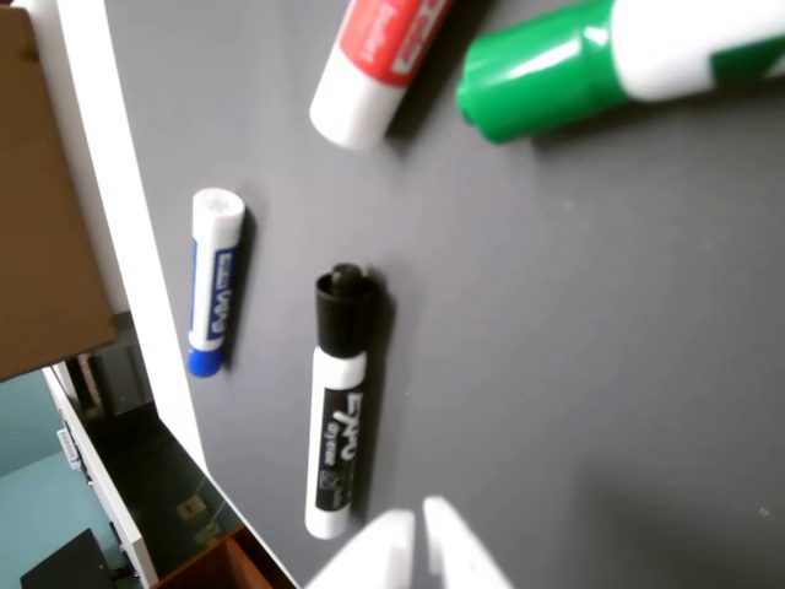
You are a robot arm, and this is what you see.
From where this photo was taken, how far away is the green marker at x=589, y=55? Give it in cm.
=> 6 cm
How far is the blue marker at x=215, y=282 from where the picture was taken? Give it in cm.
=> 19 cm
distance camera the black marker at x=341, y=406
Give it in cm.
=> 14 cm
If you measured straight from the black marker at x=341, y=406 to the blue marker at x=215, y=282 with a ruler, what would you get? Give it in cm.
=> 9 cm
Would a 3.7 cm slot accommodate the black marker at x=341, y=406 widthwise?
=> Yes
